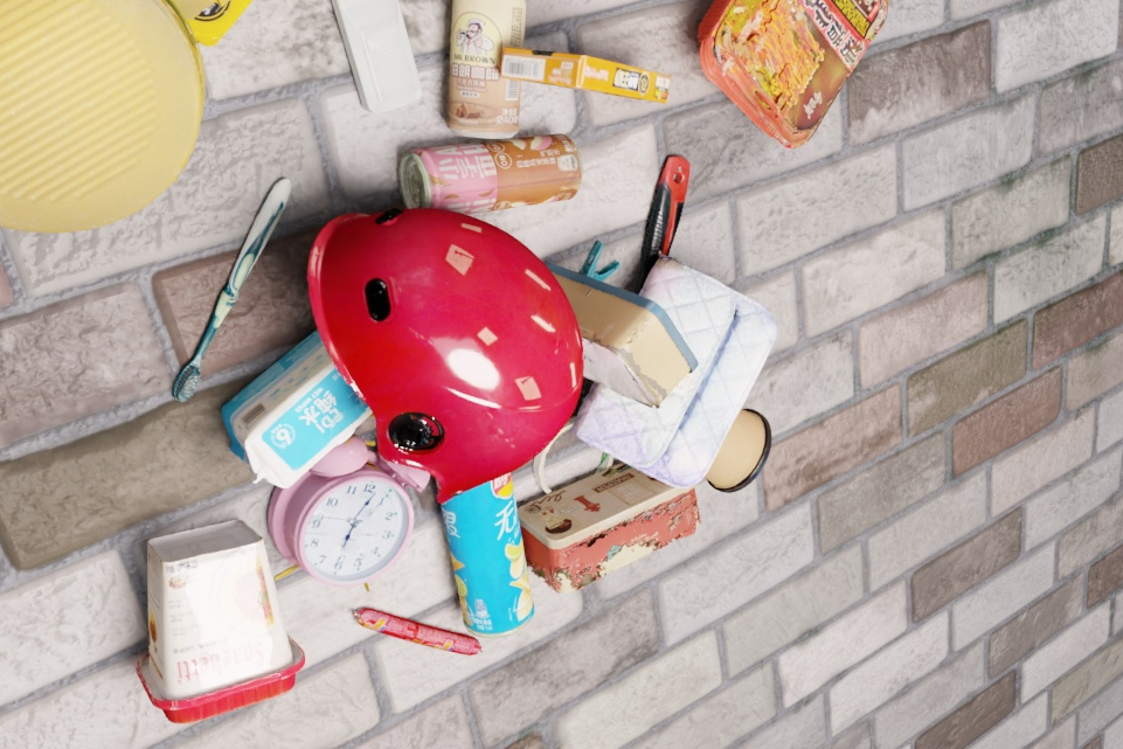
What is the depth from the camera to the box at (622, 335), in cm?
92.4
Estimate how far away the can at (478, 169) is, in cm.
89.1
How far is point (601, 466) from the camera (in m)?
1.047
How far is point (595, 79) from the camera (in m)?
0.856
